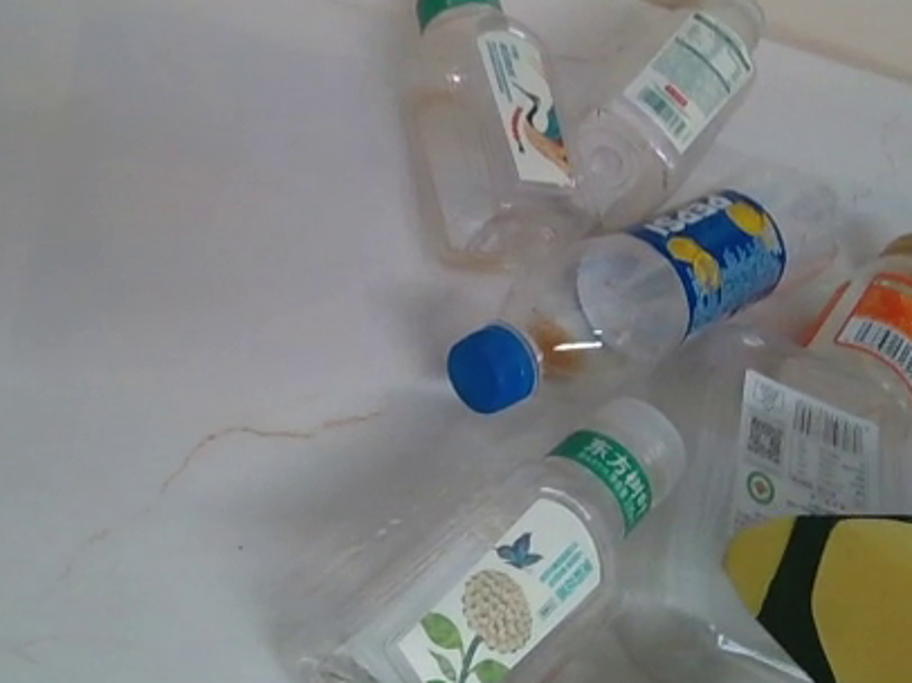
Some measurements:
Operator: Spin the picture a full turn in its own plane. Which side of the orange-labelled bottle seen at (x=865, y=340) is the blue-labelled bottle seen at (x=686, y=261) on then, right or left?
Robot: Left.
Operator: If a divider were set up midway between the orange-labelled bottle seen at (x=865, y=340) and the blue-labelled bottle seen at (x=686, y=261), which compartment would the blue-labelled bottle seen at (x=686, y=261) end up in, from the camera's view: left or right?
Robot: Left.
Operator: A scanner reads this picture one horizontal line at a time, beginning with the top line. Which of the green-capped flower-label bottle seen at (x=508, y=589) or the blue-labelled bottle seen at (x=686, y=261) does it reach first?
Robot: The blue-labelled bottle.
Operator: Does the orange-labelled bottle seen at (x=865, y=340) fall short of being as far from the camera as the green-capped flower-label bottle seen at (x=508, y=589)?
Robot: No.
